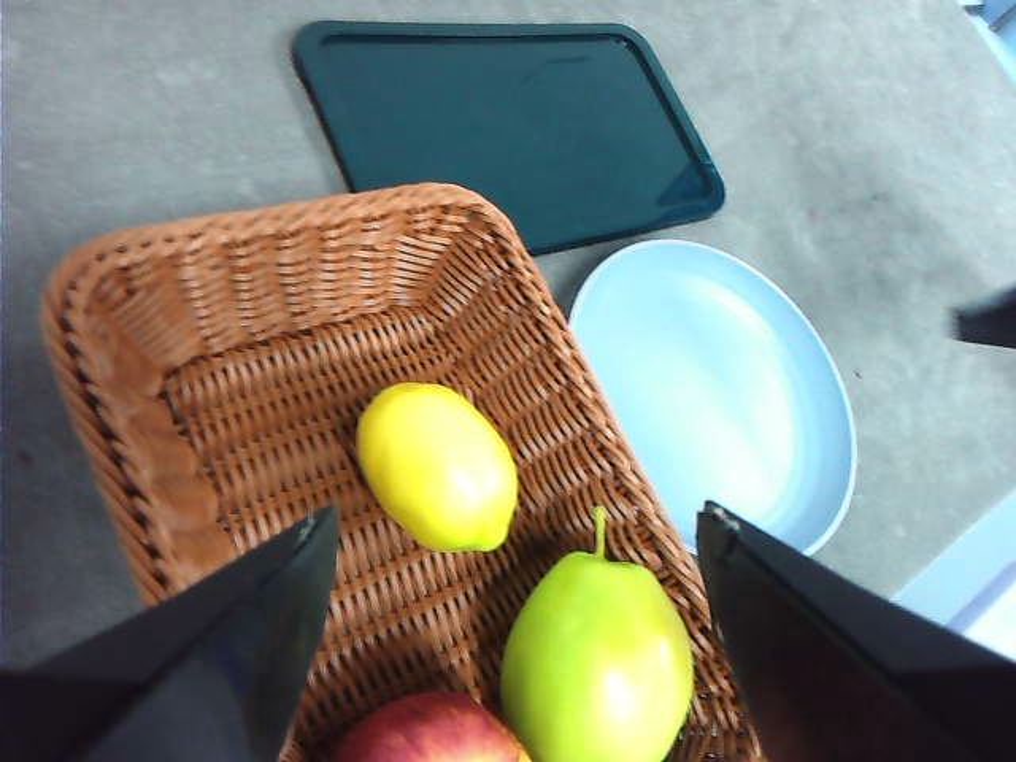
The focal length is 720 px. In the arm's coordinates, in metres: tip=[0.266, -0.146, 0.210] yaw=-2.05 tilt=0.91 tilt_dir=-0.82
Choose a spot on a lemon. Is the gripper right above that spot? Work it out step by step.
Lemon: pixel (435, 461)
Where the gripper would land: (334, 656)
Error right in the image ≈ 0.022 m
Error up in the image ≈ 0.067 m
Image right, in the arm's axes = (cos(yaw), sin(yaw)) = (cos(-2.05), sin(-2.05)) = (-0.461, -0.887)
Image up, in the arm's axes = (-sin(yaw), cos(yaw)) = (0.887, -0.461)
Move = error right × image right + error up × image up = 0.022 × (-0.461, -0.887) + 0.067 × (0.887, -0.461) = (0.049, -0.050) m
Goal = tip + move = (0.266, -0.146) + (0.049, -0.050) = (0.315, -0.196) m
Length of the move = √(0.049² + (-0.050)²) = 0.070 m
Lined up (within 0.02 m)? 0.070 ≥ 0.02, so no
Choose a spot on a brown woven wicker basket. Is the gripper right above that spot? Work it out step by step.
Brown woven wicker basket: pixel (224, 345)
Where the gripper would land: (334, 656)
Error right in the image ≈ -0.064 m
Error up in the image ≈ 0.125 m
Image right, in the arm's axes = (cos(yaw), sin(yaw)) = (cos(-2.05), sin(-2.05)) = (-0.461, -0.887)
Image up, in the arm's axes = (-sin(yaw), cos(yaw)) = (0.887, -0.461)
Move = error right × image right + error up × image up = -0.064 × (-0.461, -0.887) + 0.125 × (0.887, -0.461) = (0.140, -0.001) m
Goal = tip + move = (0.266, -0.146) + (0.140, -0.001) = (0.406, -0.147) m
Length of the move = √(0.140² + (-0.001)²) = 0.140 m
Lined up (within 0.02 m)? 0.140 ≥ 0.02, so no
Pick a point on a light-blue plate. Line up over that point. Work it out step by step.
Light-blue plate: pixel (721, 381)
Where the gripper would land: (334, 656)
Error right in the image ≈ 0.222 m
Error up in the image ≈ 0.172 m
Image right, in the arm's axes = (cos(yaw), sin(yaw)) = (cos(-2.05), sin(-2.05)) = (-0.461, -0.887)
Image up, in the arm's axes = (-sin(yaw), cos(yaw)) = (0.887, -0.461)
Move = error right × image right + error up × image up = 0.222 × (-0.461, -0.887) + 0.172 × (0.887, -0.461) = (0.050, -0.276) m
Goal = tip + move = (0.266, -0.146) + (0.050, -0.276) = (0.316, -0.422) m
Length of the move = √(0.050² + (-0.276)²) = 0.280 m
Already lined up (within 0.02 m)? 0.280 ≥ 0.02, so no
